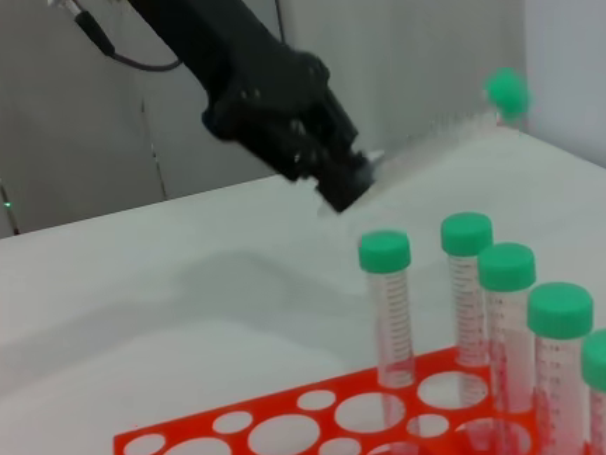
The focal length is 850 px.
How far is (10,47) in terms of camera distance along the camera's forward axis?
1.962 meters

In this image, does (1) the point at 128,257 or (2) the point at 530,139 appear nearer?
(1) the point at 128,257

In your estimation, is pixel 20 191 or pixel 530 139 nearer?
pixel 530 139

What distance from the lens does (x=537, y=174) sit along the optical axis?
0.728 metres

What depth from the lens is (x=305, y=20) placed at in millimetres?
1808

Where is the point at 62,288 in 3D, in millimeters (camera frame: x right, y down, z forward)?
(-178, 45, 636)

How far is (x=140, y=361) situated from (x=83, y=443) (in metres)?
0.077

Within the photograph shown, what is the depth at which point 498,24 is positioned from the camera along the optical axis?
106.5 centimetres

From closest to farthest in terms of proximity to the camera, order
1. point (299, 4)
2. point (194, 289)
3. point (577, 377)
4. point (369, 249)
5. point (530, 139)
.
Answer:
point (577, 377) < point (369, 249) < point (194, 289) < point (530, 139) < point (299, 4)

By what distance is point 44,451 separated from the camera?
1.501 ft

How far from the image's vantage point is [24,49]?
1.971 m

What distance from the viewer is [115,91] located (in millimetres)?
2046

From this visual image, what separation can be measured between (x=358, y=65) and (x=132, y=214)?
0.897 metres

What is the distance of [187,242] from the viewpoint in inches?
27.11

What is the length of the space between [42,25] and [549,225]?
160.0 cm

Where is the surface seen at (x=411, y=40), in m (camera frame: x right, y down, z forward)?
(0.169, -0.291, 1.314)

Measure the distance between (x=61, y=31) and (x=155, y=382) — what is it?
1629mm

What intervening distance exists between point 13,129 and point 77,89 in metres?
0.179

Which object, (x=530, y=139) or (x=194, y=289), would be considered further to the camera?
(x=530, y=139)

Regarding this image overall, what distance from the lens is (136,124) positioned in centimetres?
208.6

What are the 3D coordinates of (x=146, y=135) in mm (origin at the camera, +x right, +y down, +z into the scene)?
(-383, -225, 2093)

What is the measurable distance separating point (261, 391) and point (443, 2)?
83.7cm

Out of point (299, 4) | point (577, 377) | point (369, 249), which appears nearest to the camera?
point (577, 377)
